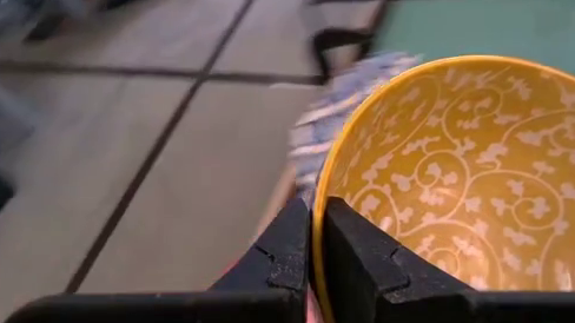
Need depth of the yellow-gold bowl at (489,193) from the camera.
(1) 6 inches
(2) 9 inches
1
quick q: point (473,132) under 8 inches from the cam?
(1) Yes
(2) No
1
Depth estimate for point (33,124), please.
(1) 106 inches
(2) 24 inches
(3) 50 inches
1
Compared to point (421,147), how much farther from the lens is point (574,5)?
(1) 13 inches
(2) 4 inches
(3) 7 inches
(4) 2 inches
1
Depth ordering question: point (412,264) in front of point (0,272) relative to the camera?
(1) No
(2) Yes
2
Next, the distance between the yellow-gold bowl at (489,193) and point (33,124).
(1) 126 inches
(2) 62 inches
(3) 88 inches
1
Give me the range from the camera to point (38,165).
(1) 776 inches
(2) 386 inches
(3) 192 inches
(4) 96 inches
4
